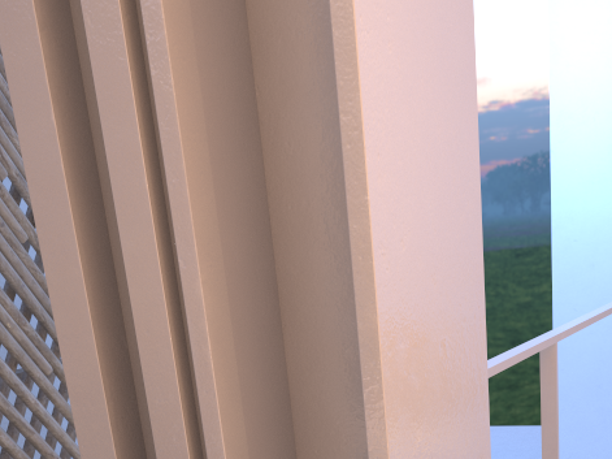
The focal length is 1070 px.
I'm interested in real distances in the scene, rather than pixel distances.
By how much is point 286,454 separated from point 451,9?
21cm

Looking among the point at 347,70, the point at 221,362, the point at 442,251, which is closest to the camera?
the point at 347,70

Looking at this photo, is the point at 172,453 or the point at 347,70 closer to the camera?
the point at 347,70

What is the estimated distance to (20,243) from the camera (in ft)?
10.0

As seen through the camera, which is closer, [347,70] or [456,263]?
[347,70]

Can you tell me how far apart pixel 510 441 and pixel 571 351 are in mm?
2243

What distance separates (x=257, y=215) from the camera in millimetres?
544

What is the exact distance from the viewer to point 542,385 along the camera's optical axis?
115 cm

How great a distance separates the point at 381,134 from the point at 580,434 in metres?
8.41

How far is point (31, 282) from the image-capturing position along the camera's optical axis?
3078mm

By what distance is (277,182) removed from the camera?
55 cm

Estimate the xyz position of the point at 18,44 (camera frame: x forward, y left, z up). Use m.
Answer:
(0.52, 0.12, 0.07)

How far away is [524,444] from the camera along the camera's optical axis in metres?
10.3

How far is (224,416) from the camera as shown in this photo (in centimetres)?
49

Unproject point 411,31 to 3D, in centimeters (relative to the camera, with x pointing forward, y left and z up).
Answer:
(51, -4, 7)

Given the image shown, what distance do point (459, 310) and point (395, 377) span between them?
0.30 feet

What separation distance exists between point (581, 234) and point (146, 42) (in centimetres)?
825

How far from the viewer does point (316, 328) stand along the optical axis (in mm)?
546

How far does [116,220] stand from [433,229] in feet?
0.47

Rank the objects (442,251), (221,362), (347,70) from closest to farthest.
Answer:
(347,70) → (221,362) → (442,251)

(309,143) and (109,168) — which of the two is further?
(309,143)

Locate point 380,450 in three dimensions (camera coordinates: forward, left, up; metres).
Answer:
(0.46, -0.03, -0.09)

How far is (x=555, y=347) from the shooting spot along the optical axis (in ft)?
3.76
